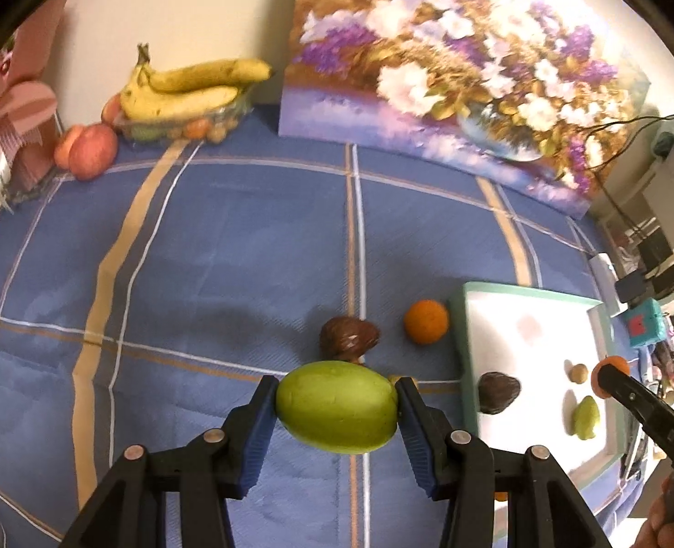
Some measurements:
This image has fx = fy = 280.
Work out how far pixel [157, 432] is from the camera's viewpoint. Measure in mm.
About 150mm from the camera.
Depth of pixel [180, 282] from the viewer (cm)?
That's 21.1cm.
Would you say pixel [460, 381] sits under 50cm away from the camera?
Yep
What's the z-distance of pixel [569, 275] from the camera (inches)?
I'd estimate 12.6in.
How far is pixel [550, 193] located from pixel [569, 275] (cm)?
Best guess: 16.2cm.
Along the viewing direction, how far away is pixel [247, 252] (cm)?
That's 23.6cm.
